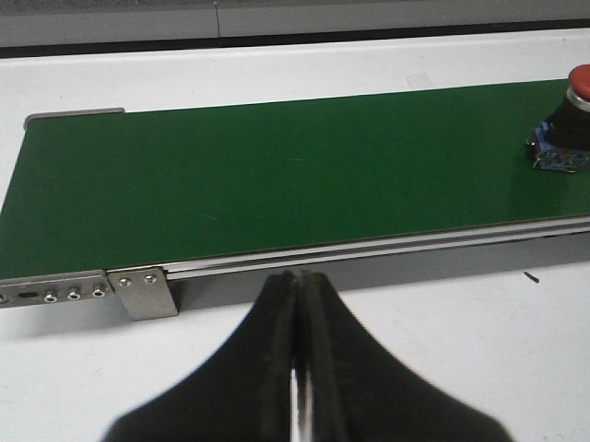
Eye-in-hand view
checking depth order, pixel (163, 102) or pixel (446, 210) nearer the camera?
Pixel (446, 210).
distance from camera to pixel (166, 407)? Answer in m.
0.057m.
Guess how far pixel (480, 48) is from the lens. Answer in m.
0.584m.
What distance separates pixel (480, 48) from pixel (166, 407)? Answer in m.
0.625m.
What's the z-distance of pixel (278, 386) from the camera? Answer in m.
0.064m.
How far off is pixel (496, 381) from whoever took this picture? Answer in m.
0.327m.
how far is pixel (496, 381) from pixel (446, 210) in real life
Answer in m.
0.127m.
